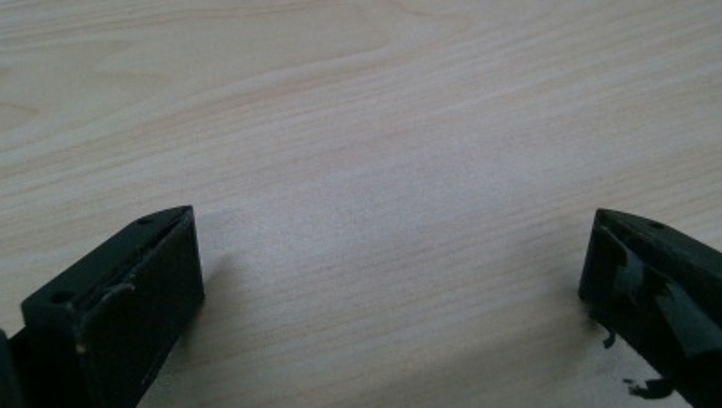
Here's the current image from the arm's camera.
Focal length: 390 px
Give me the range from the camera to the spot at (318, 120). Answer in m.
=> 0.126 m.
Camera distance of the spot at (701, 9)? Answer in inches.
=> 5.6 in.
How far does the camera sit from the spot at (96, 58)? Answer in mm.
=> 138 mm.
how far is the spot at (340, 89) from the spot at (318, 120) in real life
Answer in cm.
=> 1.4 cm.
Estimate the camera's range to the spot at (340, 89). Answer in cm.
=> 13.2 cm.
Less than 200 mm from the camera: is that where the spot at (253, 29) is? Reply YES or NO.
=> YES.
